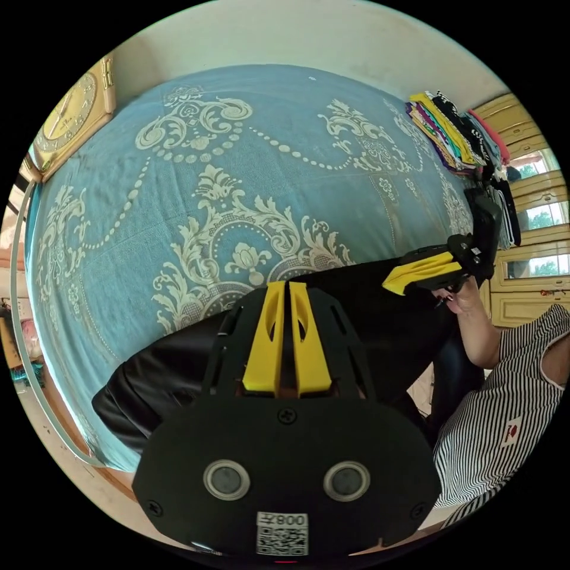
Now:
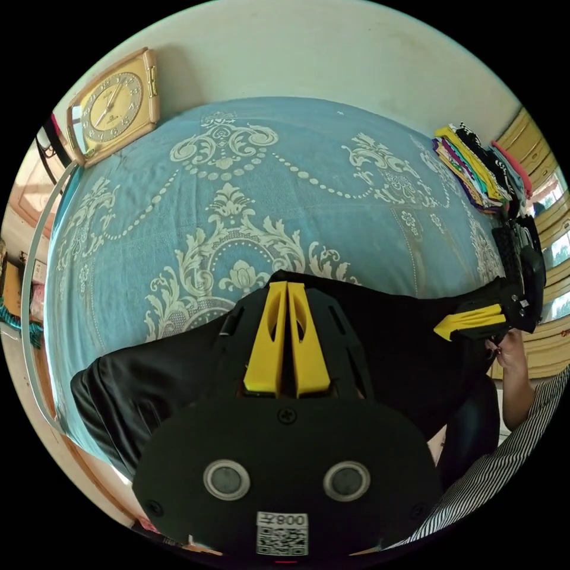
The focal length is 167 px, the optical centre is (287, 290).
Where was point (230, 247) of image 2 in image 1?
[227, 232]
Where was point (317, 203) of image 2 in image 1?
[302, 178]
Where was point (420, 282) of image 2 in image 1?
[397, 243]
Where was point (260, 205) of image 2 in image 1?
[248, 184]
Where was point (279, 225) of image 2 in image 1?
[271, 203]
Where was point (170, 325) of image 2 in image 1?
[186, 318]
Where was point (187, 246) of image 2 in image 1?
[182, 237]
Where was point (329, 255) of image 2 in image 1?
[319, 227]
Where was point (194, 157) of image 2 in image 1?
[165, 141]
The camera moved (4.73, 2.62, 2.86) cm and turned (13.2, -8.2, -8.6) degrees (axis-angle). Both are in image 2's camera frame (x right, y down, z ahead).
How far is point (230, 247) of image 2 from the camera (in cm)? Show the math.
Same point in image 1: (227, 232)
Lens distortion: small
With the camera's turn undone = (227, 232) rotated by (-13.2, 8.2, 8.6) degrees = (261, 268)
Parallax in x = 261 - 230 = 31 px
Pixels from centre = 261 - 287 = -26 px
Depth = (focal length * move right - pixels from centre * move ahead) / parallax = (167 * 4.73 - (-26) * 2.86) / 31 = (789.91 - (-74.36)) / 31 = 864.27 / 31 = 27.9 cm
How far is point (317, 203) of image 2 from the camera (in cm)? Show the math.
Same point in image 1: (302, 178)
Lens distortion: too large to triangulate
Estimated depth: about 32.0 cm
